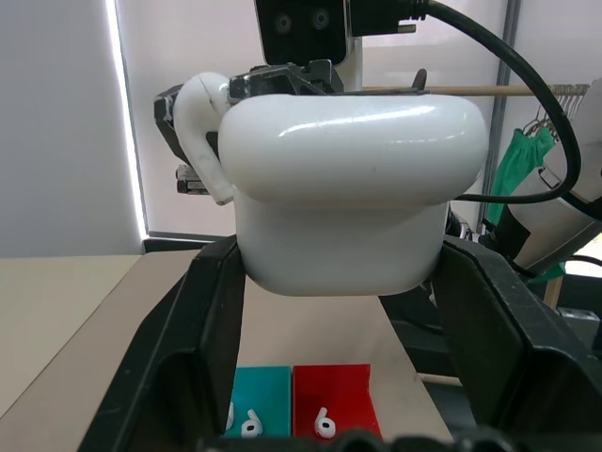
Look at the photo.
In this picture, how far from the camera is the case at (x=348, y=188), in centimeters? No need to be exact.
Maybe 7 cm.

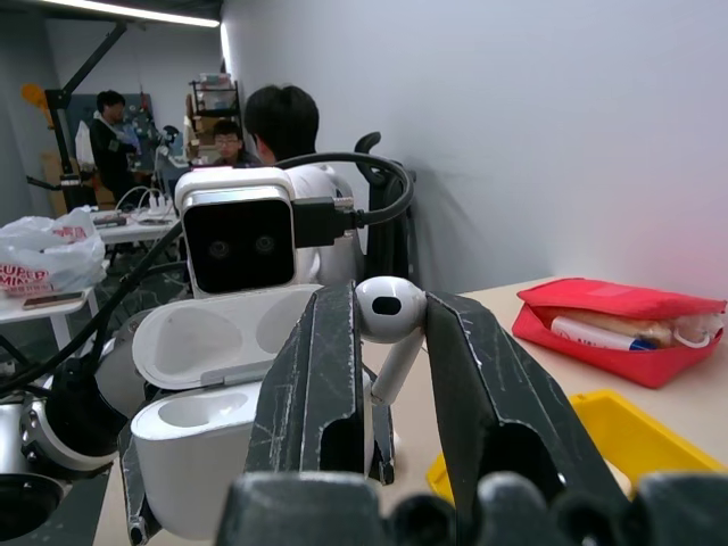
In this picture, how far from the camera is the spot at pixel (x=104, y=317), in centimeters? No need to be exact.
Maybe 24 cm.

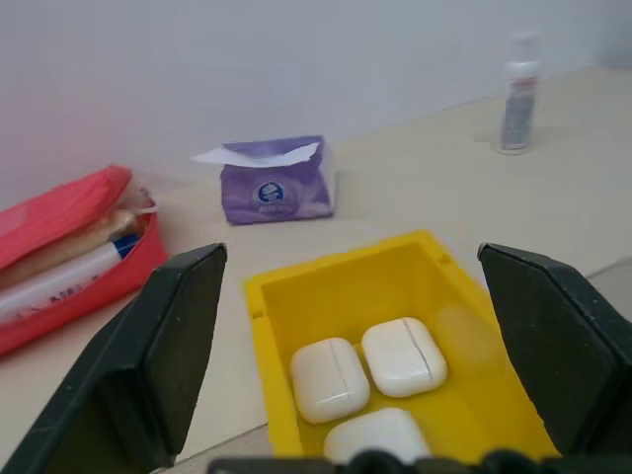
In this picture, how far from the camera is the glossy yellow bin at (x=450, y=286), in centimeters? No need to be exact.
Maybe 20 cm.

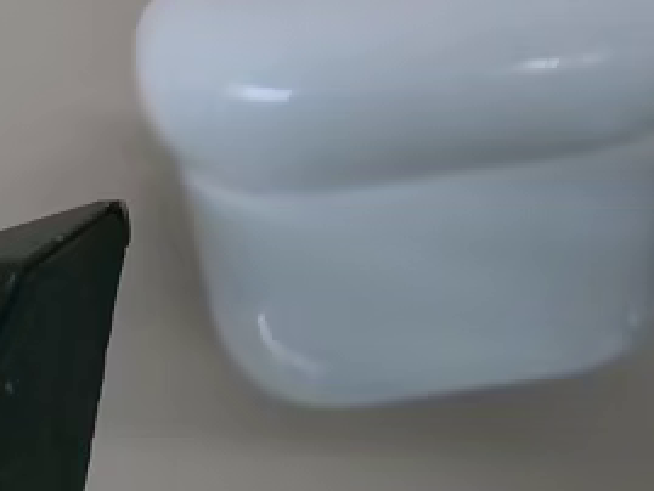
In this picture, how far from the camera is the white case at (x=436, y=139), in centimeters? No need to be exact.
Maybe 8 cm.

